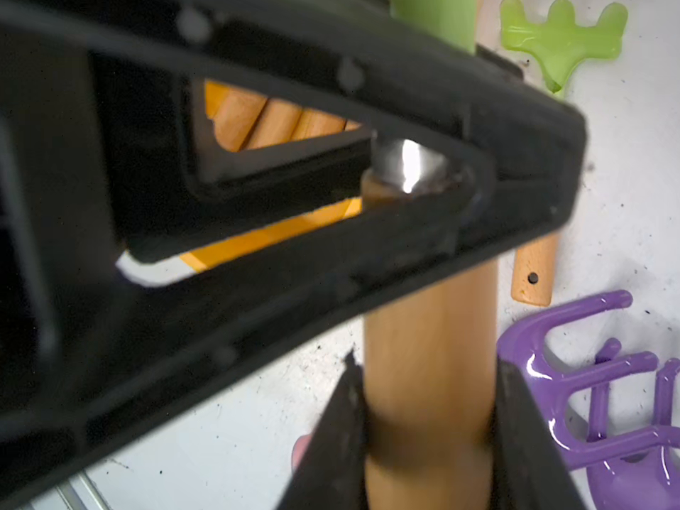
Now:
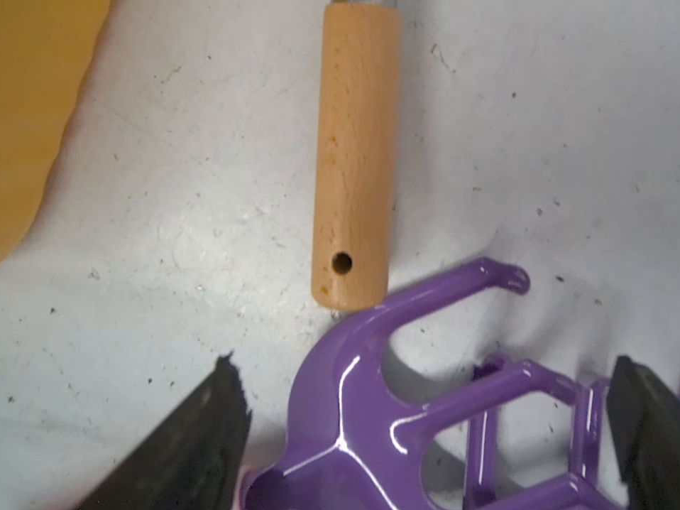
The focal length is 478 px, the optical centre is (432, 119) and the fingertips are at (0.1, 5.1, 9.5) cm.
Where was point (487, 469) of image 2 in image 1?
[601, 421]
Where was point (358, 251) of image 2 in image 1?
[541, 273]
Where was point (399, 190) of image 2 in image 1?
[557, 250]
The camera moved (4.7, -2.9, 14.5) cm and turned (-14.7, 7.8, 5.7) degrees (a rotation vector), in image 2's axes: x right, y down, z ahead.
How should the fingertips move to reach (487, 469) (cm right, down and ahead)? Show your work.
In image 1: (601, 421)
Lens distortion: small
With the camera's turn undone = (601, 421) rotated by (14.7, -7.8, -5.7) degrees = (536, 251)
Parallax in y = 251 - 469 = -218 px
Pixels from centre = 251 - 119 = 132 px
Depth = (focal length * move down - pixels from centre * move ahead) / parallax = (478 * (-2.9) - 132 * 14.5) / (-218) = (-1386.2 - 1914) / (-218) = -3300.2 / (-218) = 15.1 cm
Right of the camera: about 1.8 cm
Down from the camera: about 10.3 cm
Offset = (right, down, depth) - fingertips = (1.8, 10.3, 15.1) - (0.1, 5.1, 9.5) = (1.7, 5.2, 5.6) cm
Between the fingers? no
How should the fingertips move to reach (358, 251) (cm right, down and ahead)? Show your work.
In image 1: (541, 273)
Lens distortion: small
With the camera's turn undone = (541, 273) rotated by (14.7, -7.8, -5.7) degrees = (479, 136)
Parallax in x = 479 - 358 = 121 px
Pixels from centre = 479 - 432 = 47 px
Depth = (focal length * move right - pixels from centre * move ahead) / parallax = (478 * 4.7 - 47 * 14.5) / 121 = (2246.6 - 681.5) / 121 = 1565.1 / 121 = 12.9 cm
Right of the camera: about -2.0 cm
Down from the camera: about 3.4 cm
Offset = (right, down, depth) - fingertips = (-2.0, 3.4, 12.9) - (0.1, 5.1, 9.5) = (-2.1, -1.7, 3.4) cm
Between the fingers? no
